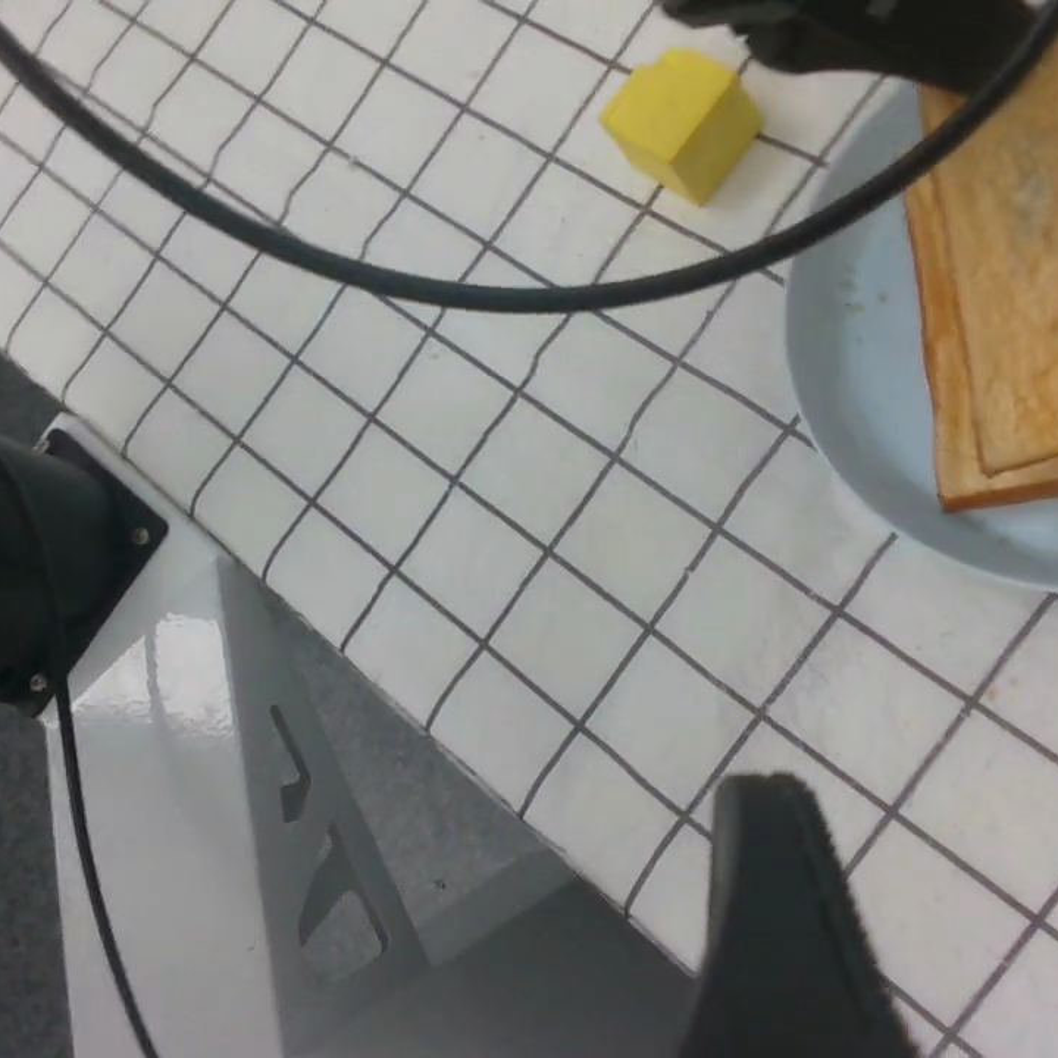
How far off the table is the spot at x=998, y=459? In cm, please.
3.4 centimeters

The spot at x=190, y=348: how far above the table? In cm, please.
0.0 centimeters

